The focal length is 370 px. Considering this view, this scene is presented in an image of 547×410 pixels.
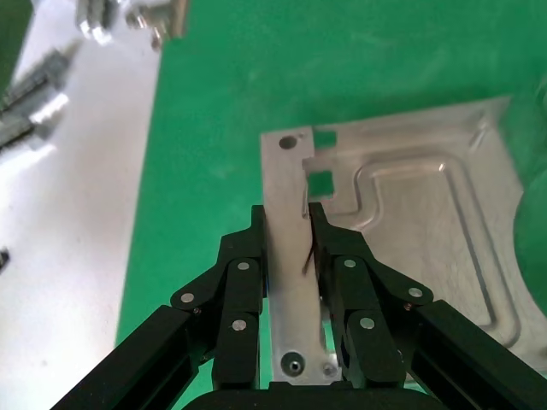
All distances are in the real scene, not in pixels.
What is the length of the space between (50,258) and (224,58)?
37.2 cm

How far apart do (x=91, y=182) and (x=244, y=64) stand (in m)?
0.33

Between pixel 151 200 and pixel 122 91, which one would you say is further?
pixel 122 91

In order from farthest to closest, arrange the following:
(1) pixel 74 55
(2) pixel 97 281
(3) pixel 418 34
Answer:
(1) pixel 74 55
(2) pixel 97 281
(3) pixel 418 34

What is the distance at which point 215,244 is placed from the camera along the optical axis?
0.24m

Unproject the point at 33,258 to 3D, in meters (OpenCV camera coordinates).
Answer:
(-0.330, 0.074, 0.498)

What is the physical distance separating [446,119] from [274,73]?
0.405 feet

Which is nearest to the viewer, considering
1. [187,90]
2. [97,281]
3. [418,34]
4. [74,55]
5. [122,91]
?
[418,34]

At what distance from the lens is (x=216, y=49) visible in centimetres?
29.9

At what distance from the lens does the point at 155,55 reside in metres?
0.55

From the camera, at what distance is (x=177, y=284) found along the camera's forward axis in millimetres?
235

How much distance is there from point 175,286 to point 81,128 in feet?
1.43

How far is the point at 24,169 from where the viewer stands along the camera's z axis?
23.07 inches

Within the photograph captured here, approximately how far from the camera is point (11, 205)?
0.56m

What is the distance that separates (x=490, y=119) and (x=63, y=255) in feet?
1.61

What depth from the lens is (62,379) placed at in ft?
1.32

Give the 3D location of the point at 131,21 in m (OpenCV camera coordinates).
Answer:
(-0.141, -0.181, 0.363)

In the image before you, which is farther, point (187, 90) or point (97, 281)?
point (97, 281)

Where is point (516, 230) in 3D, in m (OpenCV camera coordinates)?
(0.117, 0.012, 0.181)

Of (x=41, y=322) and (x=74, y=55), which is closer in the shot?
(x=41, y=322)

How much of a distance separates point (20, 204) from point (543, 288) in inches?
25.32

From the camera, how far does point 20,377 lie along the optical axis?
430 mm

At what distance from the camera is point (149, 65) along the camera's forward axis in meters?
0.55
